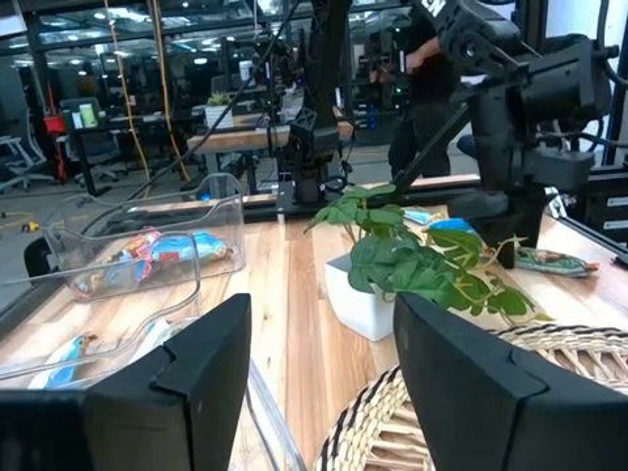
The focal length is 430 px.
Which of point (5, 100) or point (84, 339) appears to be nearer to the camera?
point (84, 339)

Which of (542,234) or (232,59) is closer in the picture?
(542,234)

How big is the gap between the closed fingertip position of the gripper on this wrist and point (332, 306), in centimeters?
37.1

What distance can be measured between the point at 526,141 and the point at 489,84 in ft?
0.24

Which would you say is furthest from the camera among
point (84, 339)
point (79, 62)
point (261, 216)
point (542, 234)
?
point (79, 62)

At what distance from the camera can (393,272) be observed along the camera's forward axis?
341 millimetres

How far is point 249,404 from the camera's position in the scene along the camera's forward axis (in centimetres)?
33.8

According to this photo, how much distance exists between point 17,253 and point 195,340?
3678 mm

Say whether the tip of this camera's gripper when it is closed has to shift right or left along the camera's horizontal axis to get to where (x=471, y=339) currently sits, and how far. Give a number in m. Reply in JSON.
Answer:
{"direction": "right", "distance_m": 0.026}

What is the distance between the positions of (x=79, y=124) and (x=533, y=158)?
13.661 feet

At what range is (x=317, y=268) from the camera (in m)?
0.57

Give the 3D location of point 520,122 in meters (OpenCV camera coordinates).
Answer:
(0.222, -0.122, 0.471)

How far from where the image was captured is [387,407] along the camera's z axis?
0.32 m

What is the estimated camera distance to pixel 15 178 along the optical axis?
400.6 cm

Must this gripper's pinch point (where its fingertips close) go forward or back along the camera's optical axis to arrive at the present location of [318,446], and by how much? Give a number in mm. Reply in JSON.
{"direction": "forward", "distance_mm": 189}

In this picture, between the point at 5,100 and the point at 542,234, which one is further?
the point at 5,100

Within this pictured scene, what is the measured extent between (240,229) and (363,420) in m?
0.32

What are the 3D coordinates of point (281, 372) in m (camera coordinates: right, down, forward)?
(-0.029, 0.122, 0.375)

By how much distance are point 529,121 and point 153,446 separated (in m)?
0.49

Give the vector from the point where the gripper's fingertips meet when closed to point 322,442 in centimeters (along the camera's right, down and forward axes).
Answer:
(0.3, 12.9, 19.3)

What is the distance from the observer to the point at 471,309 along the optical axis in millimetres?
390

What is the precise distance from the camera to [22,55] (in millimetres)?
3765

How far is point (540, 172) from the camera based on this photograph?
1.508 feet

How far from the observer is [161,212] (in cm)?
81.2

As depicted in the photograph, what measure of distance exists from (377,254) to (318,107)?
0.40 meters

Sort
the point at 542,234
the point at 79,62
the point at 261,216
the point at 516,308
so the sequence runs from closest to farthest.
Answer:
the point at 516,308, the point at 542,234, the point at 261,216, the point at 79,62

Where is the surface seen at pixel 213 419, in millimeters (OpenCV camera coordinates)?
(-17, 32, 72)
